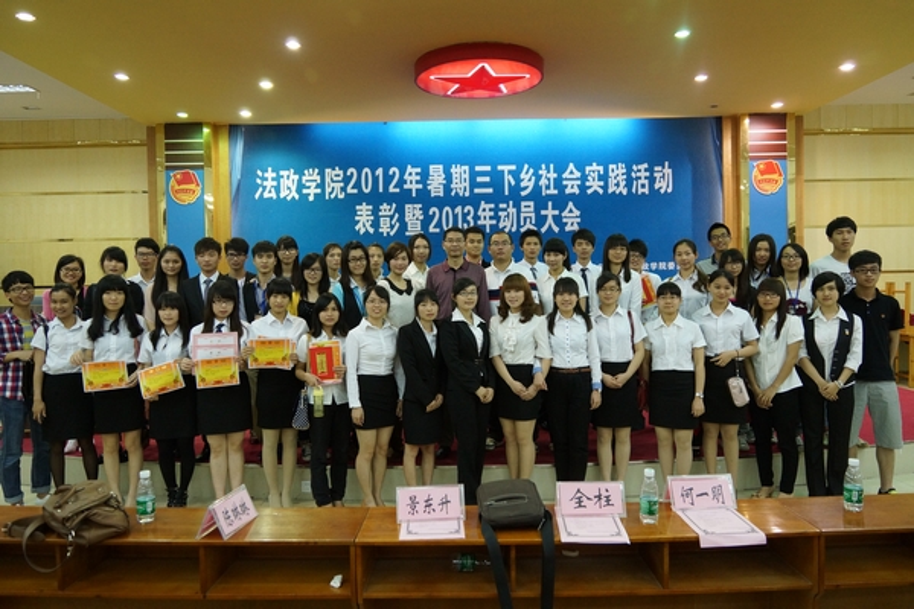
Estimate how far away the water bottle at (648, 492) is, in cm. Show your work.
Edges: (649, 467), (649, 524)
Actual size ≈ 22.2 cm
Size in the image = 524 - 467 = 57 px
Focal length ≈ 630 px
Distance = focal length · actual size / size in the image = 630 · 22.2 / 57 = 245.4 cm
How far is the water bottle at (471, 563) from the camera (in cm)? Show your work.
Edges: (451, 562), (490, 563)
Actual size ≈ 13.1 cm
Size in the image = √((490 - 451)² + (563 - 562)²) = 39 px
Distance = focal length · actual size / size in the image = 630 · 13.1 / 39 = 211.6 cm
